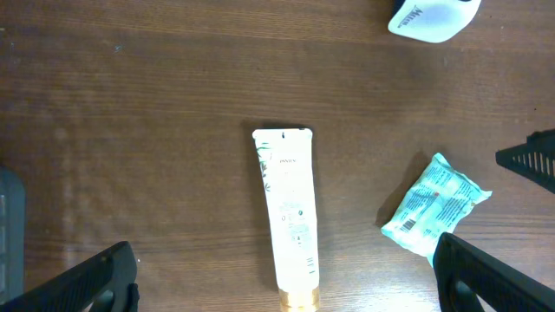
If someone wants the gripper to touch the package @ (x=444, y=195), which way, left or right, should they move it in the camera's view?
Right
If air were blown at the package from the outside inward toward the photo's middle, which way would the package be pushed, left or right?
Left
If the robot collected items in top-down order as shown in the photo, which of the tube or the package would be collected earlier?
The tube
